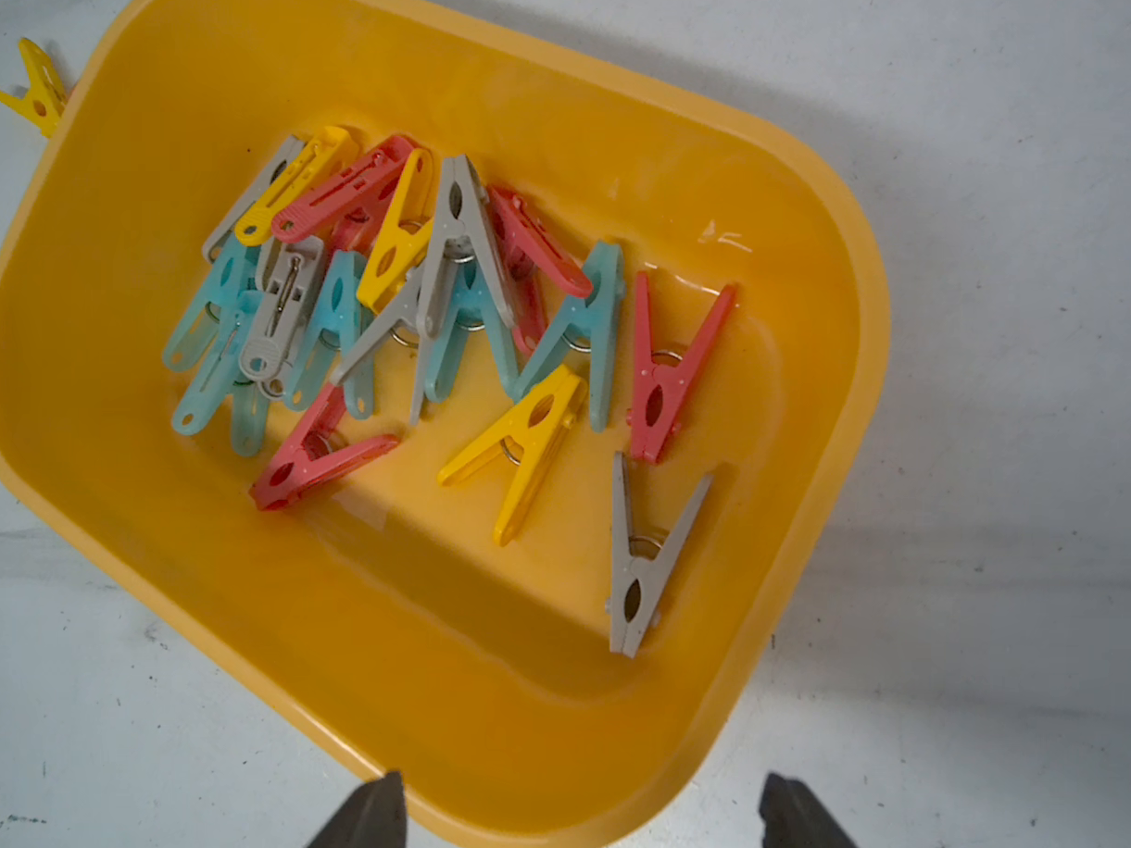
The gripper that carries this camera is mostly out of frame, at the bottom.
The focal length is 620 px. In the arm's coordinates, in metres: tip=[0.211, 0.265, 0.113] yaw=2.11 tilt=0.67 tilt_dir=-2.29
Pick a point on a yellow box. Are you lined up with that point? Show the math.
Yellow box: pixel (422, 642)
Going straight down, the gripper lands at: (643, 732)
Error right in the picture ≈ -0.078 m
Error up in the picture ≈ 0.013 m
Picture right, in the arm's axes = (cos(yaw), sin(yaw)) = (cos(2.11), sin(2.11)) = (-0.513, 0.858)
Picture up, in the arm's axes = (-sin(yaw), cos(yaw)) = (-0.858, -0.513)
Move = error right × picture right + error up × picture up = -0.078 × (-0.513, 0.858) + 0.013 × (-0.858, -0.513) = (0.029, -0.074) m
Target = tip + move = (0.211, 0.265) + (0.029, -0.074) = (0.240, 0.191) m
Distance to move = √(0.029² + (-0.074)²) = 0.079 m
Lined up (within 0.02 m)? 0.079 ≥ 0.02, so no
